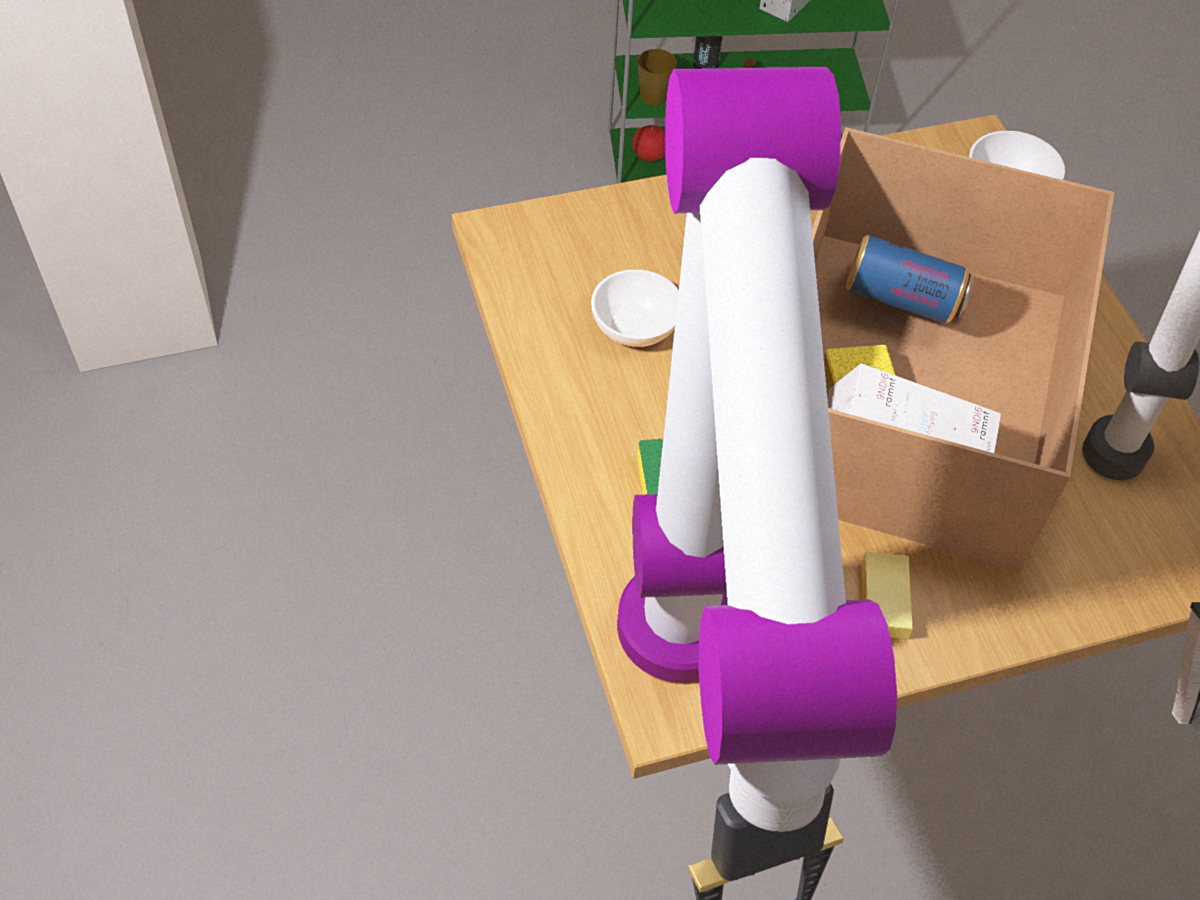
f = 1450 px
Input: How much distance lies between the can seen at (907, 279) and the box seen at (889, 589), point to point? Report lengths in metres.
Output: 0.36 metres
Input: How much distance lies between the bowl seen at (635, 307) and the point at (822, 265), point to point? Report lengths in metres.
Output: 0.24 metres
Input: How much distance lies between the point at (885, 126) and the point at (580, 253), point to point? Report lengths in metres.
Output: 1.77 metres
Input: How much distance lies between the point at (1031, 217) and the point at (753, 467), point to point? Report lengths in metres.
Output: 0.90 metres
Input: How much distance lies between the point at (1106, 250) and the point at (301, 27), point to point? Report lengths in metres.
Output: 1.90 metres
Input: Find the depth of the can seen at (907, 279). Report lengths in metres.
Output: 1.59 metres
